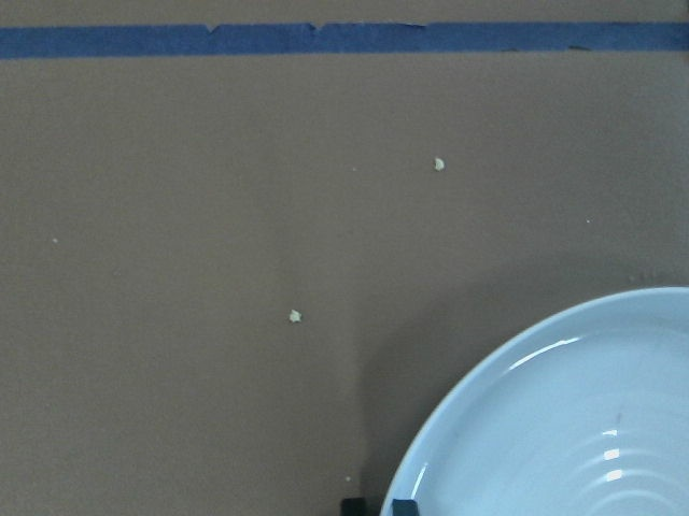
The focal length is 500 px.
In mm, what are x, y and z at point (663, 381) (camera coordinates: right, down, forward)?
(114, 43, 178)

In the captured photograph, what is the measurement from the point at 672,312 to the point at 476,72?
0.108 metres

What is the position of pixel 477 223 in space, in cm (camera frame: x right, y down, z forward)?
(4.7, -1.4, 17.9)

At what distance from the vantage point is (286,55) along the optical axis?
6.79 inches

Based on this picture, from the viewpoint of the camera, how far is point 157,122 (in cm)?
16.8

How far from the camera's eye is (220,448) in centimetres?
16.7

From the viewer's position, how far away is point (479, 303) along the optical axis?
0.181 m

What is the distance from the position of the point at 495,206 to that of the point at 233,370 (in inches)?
4.26

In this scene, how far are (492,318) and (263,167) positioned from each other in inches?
3.86

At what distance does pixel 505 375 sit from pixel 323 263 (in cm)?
7.2

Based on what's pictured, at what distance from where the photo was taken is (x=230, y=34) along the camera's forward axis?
0.560ft

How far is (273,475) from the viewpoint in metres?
0.169

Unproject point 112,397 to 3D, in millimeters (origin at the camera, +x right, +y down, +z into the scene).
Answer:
(-76, 45, 164)

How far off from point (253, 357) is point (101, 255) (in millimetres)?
60

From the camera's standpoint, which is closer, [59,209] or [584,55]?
[59,209]

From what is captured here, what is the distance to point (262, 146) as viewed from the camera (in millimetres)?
171

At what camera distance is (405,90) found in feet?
0.579

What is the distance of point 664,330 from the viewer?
0.175m

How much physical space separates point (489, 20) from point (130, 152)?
134 mm
